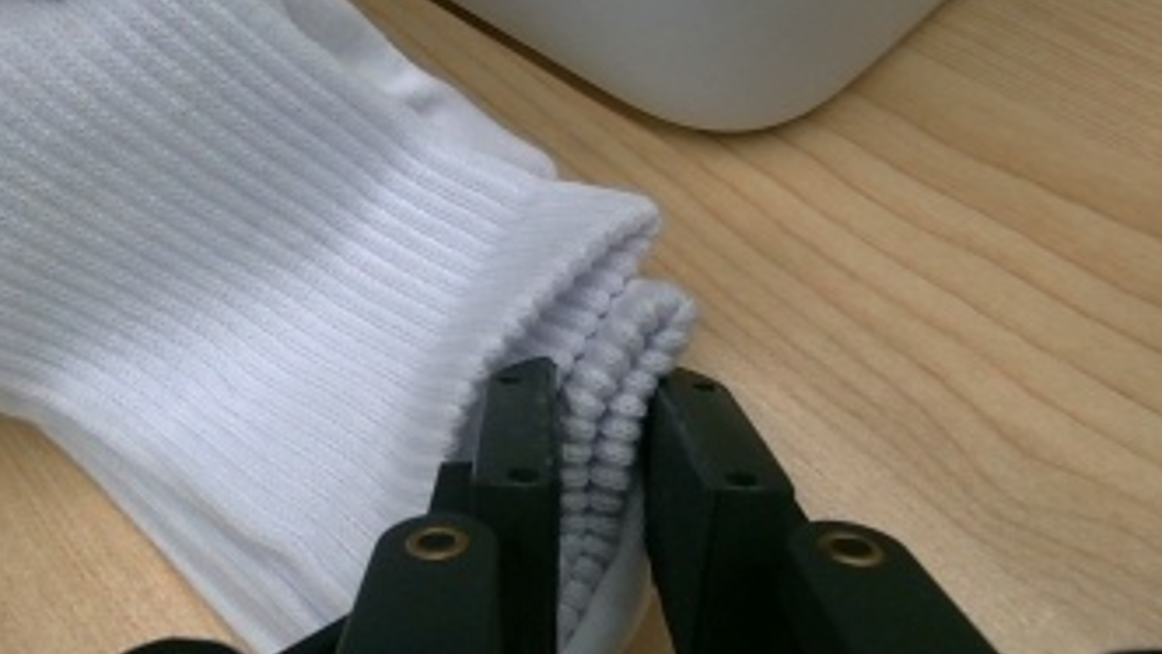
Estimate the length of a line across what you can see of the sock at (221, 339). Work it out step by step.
True span ≈ 8.3 cm
Opposite edges: (120, 504), (397, 54)
Span in the image = √((397 − 120)² + (504 − 54)²) = 528 px
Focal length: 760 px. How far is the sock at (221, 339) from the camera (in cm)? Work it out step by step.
Depth = focal length × true span / span in the image = 760 × 8.3 / 528 = 11.9 cm
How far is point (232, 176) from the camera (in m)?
0.105
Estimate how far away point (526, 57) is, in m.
0.168
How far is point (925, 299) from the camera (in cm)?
13.4
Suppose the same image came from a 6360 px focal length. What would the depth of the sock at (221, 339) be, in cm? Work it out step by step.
Depth = focal length × true span / span in the image = 6360 × 8.3 / 528 = 100.0 cm
